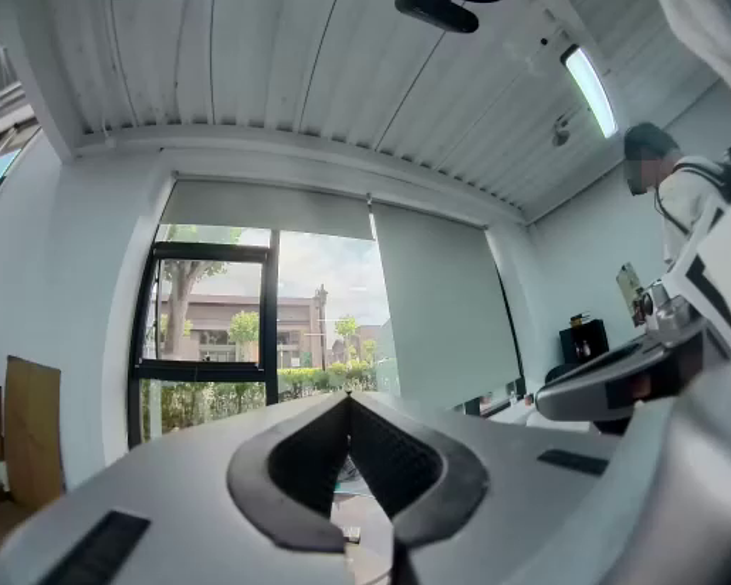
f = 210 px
What's the 3D distance the point at (449, 110) to the point at (185, 401)? No need to be exact. Tell me briefly.
=> I'd say 2.9 metres.
How far away does the point at (497, 303) sit from the point where this was shot? No need to be exact. Tell me briefly.
=> It's 2.2 metres away.
So how far away from us is the point at (449, 110) in this picture? No need to be exact. Tell me briefly.
=> 1.4 metres, roughly.
From the camera's point of view, how much farther is the point at (477, 137) than the point at (210, 342)? No need to be exact. Tell me briefly.
=> 0.5 metres, approximately.
At what distance from the camera does the point at (185, 401) appear? No need to be exact. Tell me briefly.
=> 1.0 metres.
Which of the point at (520, 253) and the point at (237, 408) is at the front, depth-wise? Tell me briefly.
=> The point at (237, 408) is nearer the lens.
